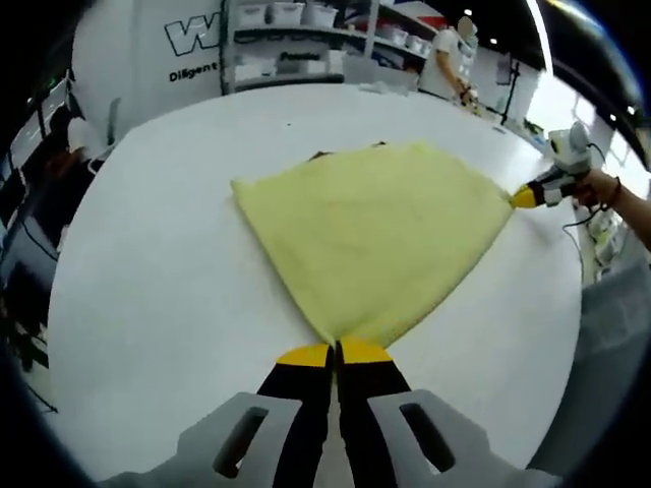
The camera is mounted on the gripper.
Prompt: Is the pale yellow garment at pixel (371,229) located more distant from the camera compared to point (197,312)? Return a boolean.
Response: true

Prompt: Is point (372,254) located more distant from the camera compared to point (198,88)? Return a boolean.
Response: false

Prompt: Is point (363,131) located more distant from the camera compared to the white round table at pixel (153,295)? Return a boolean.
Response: true

